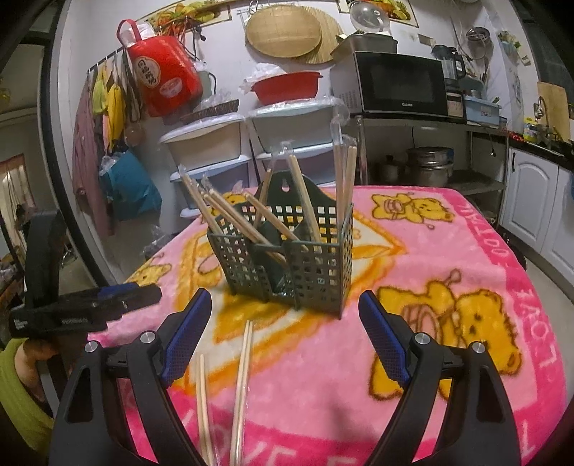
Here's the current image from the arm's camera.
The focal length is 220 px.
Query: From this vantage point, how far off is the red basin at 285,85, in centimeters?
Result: 66.9 cm.
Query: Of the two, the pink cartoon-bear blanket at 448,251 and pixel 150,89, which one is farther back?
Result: Pixel 150,89.
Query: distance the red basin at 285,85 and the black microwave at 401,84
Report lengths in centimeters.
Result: 45.4 cm.
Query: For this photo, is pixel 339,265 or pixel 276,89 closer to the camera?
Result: Pixel 339,265.
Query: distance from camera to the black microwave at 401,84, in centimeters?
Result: 60.7 cm.
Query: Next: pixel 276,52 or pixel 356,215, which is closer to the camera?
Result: Pixel 356,215.
